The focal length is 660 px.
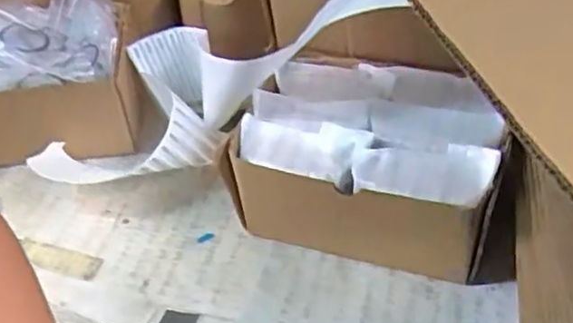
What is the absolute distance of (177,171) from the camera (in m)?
0.635

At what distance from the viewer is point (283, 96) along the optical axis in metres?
0.579

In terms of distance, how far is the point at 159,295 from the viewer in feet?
1.772

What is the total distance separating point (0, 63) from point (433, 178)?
1.348ft

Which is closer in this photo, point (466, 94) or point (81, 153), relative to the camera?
point (466, 94)

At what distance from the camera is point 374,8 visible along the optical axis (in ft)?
1.578

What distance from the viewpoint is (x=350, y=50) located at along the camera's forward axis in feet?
1.884

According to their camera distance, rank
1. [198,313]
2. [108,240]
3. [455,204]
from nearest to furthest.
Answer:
[455,204] < [198,313] < [108,240]

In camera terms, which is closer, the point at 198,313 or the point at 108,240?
the point at 198,313

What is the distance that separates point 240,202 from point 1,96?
0.253 meters

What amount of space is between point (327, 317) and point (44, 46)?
1.261 feet

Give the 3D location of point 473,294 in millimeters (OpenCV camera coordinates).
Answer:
(145, 103, 505)

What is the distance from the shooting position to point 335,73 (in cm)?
59.3

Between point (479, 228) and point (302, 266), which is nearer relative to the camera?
point (479, 228)

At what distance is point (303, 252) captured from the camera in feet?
1.836

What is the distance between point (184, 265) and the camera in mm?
557

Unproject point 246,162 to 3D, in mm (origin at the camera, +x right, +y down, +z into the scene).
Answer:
(-32, 1, 521)

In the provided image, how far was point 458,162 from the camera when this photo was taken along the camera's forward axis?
19.51 inches

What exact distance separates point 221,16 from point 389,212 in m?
0.331

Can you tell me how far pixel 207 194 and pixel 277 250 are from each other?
98mm

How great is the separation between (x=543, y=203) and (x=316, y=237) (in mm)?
179

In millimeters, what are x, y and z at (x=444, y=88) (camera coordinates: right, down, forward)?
(135, -62, 562)

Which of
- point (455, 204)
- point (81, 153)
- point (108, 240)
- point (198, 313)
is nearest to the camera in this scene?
point (455, 204)
